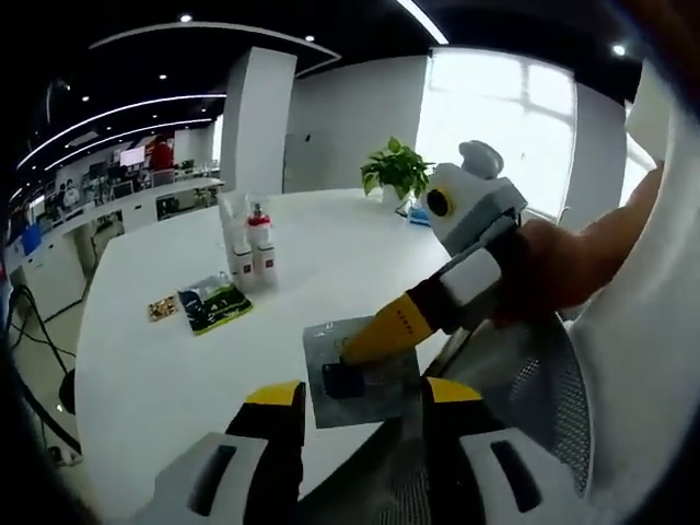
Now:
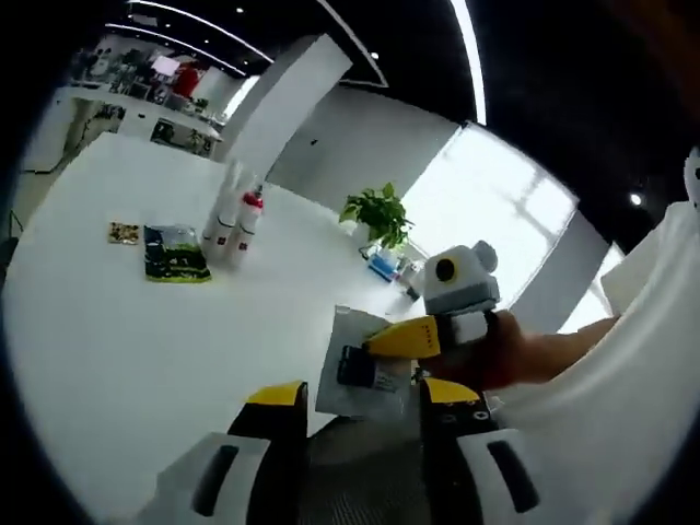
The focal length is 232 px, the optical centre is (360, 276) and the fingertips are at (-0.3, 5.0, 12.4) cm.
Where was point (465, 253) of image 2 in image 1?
[449, 171]
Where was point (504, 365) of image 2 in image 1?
[559, 282]
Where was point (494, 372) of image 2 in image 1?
[552, 293]
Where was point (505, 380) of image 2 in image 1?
[571, 295]
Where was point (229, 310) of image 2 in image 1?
[277, 325]
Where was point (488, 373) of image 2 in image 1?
[545, 298]
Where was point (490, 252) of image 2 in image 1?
[482, 153]
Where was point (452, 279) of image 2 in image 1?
[449, 210]
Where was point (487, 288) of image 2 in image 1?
[494, 202]
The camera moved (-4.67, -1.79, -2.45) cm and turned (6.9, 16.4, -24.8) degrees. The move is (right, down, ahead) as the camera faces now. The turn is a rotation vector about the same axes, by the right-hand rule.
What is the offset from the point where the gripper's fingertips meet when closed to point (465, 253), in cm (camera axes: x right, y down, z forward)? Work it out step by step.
Match in image 1: (449, 171)
Lens distortion: too large to triangulate
Depth by eye ≈ 21.3 cm
Right of the camera ≈ 10.4 cm
Down from the camera ≈ -2.3 cm
Offset = (right, down, depth) - fingertips = (10.4, -2.3, 21.3) - (-0.3, 5.0, 12.4) = (10.7, -7.3, 8.9) cm
Between the fingers? no
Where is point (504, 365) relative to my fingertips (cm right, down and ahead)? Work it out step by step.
Match in image 1: (559, 282)
Lens distortion: too large to triangulate
Depth by eye ≈ 18.2 cm
Right of the camera ≈ 14.1 cm
Down from the camera ≈ 8.7 cm
Offset = (right, down, depth) - fingertips = (14.1, 8.7, 18.2) - (-0.3, 5.0, 12.4) = (14.4, 3.7, 5.8) cm
Between the fingers? no
